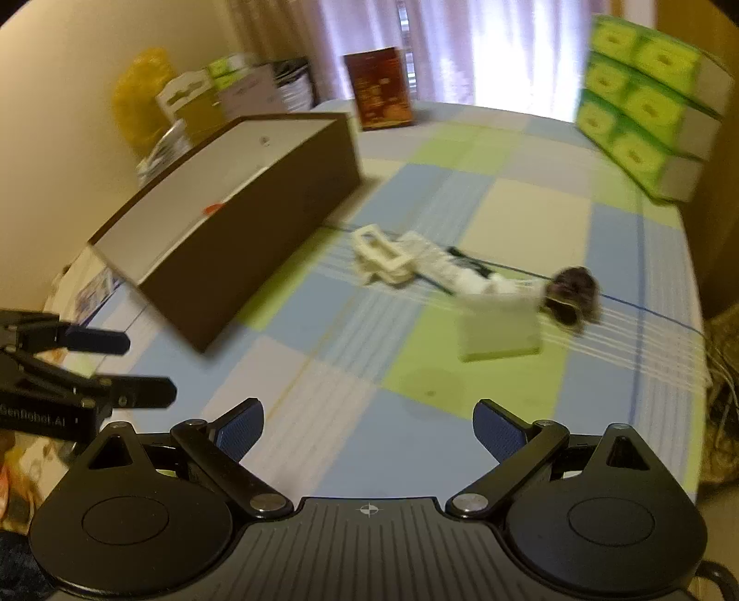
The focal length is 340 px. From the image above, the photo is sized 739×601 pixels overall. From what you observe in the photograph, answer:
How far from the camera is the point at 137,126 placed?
1095 millimetres

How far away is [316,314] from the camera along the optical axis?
335 millimetres

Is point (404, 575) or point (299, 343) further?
point (299, 343)

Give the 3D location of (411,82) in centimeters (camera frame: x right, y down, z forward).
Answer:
(19.8, -99.8, 121.9)

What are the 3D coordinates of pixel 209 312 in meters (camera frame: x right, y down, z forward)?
(-0.156, -0.004, 0.321)

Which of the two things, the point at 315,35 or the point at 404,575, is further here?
the point at 315,35

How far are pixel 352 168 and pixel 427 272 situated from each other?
205 millimetres

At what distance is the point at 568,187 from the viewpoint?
383 millimetres

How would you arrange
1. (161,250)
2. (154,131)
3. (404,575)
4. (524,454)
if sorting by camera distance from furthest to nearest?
(154,131)
(161,250)
(524,454)
(404,575)

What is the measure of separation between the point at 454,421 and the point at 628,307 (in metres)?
0.213

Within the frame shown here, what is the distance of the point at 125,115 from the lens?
103.9cm

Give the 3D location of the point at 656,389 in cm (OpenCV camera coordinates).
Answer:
(25.1, 6.3, 21.3)

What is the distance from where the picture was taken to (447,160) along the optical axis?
18.22 inches

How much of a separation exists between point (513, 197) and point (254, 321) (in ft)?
1.126

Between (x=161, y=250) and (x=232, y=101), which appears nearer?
(x=161, y=250)

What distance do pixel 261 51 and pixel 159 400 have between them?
1793mm

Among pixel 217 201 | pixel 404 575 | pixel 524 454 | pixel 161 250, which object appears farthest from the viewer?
pixel 217 201

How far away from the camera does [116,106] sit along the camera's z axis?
99.4 centimetres

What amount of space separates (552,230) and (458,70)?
3.902 feet

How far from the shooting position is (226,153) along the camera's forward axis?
1.642ft

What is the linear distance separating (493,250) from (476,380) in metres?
0.152

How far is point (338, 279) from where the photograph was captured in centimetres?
35.8

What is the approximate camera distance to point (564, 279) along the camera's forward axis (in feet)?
0.877
